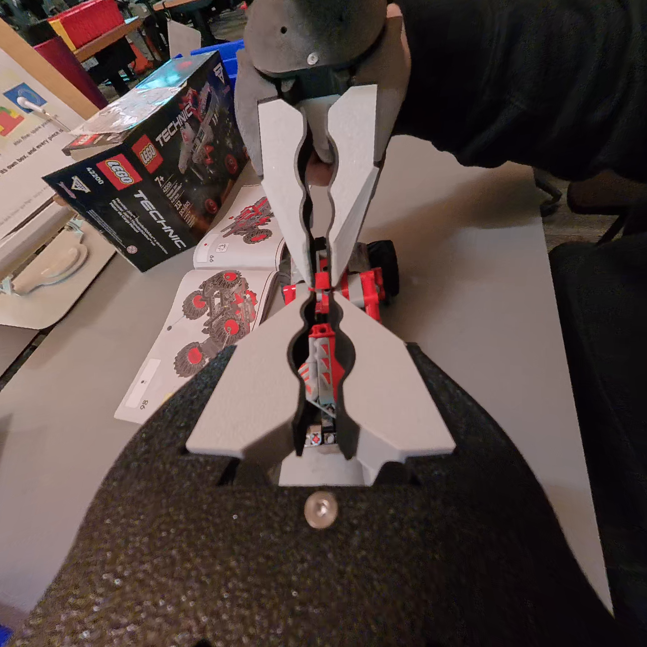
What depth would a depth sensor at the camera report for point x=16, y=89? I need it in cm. Looks like 32cm.
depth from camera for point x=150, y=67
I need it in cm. I'd estimate 380cm.
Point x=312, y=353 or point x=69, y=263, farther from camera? Point x=69, y=263.
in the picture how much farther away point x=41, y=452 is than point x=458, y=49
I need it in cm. 8cm farther.
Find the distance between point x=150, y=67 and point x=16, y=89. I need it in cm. They're about 522cm apart.
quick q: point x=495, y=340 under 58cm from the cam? yes
